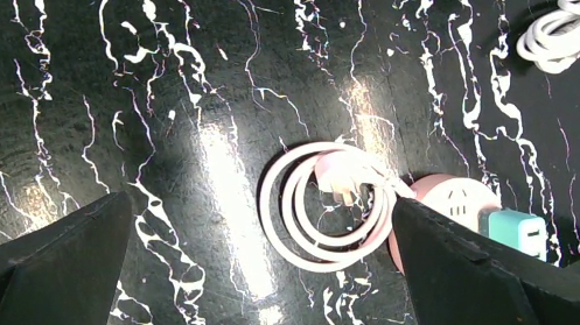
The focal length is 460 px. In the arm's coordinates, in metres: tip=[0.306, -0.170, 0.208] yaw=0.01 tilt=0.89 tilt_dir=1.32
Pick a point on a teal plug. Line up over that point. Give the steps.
Teal plug: pixel (522, 232)
Spot straight below the gripper: (183, 171)
Gap right in the image ≈ 0.246 m
Gap up in the image ≈ -0.042 m
Image right, in the arm's axes = (cos(yaw), sin(yaw)) = (cos(0.01), sin(0.01)) = (1.000, 0.010)
Image up, in the arm's axes = (-sin(yaw), cos(yaw)) = (-0.010, 1.000)
Move = gap right × image right + gap up × image up = 0.246 × (1.000, 0.010) + (-0.042) × (-0.010, 1.000) = (0.246, -0.040) m
Goal = tip + move = (0.306, -0.170) + (0.246, -0.040) = (0.552, -0.210) m
Distance to move = √(0.246² + (-0.040)²) = 0.249 m
Lined up before the move (within 0.02 m)? 0.249 ≥ 0.02, so no
